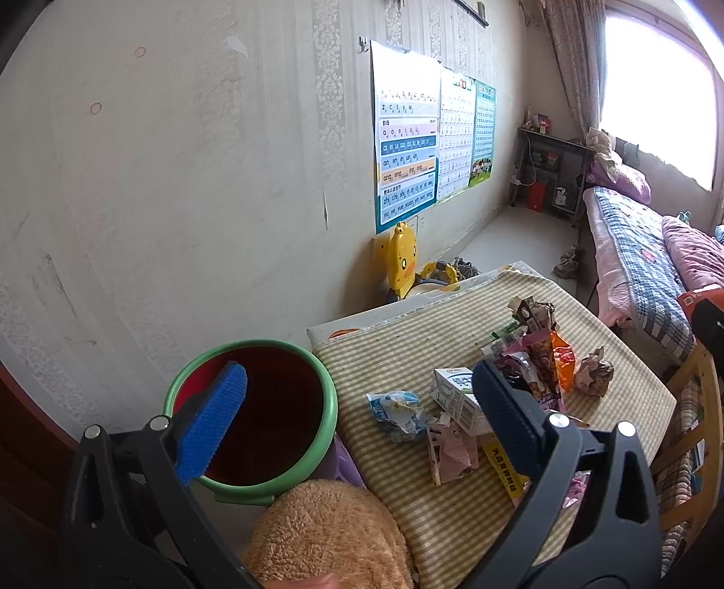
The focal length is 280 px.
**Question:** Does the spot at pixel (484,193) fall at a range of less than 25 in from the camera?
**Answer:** no

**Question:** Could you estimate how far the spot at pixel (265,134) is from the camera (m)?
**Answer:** 0.456 m

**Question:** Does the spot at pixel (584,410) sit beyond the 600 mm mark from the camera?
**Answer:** no

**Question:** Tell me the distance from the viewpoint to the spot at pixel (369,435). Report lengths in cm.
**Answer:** 30.6 cm

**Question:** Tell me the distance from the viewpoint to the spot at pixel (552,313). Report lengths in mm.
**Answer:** 399 mm

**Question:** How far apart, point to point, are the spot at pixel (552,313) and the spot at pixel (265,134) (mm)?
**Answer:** 618 mm

